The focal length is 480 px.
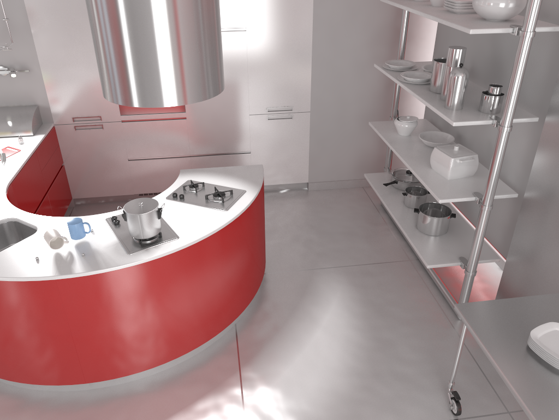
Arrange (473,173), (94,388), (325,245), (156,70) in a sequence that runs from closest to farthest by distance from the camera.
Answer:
(156,70) < (94,388) < (473,173) < (325,245)

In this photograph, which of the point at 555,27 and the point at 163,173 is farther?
the point at 163,173

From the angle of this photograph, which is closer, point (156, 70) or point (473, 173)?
point (156, 70)

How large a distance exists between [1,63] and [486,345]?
14.0ft

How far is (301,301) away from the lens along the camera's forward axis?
362cm

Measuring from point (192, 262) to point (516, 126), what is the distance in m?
2.24

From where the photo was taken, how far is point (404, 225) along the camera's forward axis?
376 centimetres

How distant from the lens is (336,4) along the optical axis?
4.29 m

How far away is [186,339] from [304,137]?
2.56 m

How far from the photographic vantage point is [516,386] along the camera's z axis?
2.09 m

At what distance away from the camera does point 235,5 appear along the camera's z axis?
13.7ft

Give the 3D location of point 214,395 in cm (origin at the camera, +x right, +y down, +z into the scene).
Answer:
(-39, 110, 288)

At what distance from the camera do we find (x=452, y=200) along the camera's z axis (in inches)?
121

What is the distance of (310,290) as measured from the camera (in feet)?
12.2

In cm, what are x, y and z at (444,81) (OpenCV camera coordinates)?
(106, -82, 311)

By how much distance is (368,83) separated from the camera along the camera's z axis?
469 cm

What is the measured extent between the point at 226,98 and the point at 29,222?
2.23 metres

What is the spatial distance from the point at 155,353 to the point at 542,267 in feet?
7.79

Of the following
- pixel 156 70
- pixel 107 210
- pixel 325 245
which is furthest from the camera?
pixel 107 210

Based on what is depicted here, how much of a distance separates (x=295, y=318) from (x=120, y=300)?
1.31 meters

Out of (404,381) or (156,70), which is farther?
(404,381)

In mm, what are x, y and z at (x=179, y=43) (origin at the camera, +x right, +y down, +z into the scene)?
(-462, -771, 2247)

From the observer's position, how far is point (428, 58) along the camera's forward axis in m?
4.66
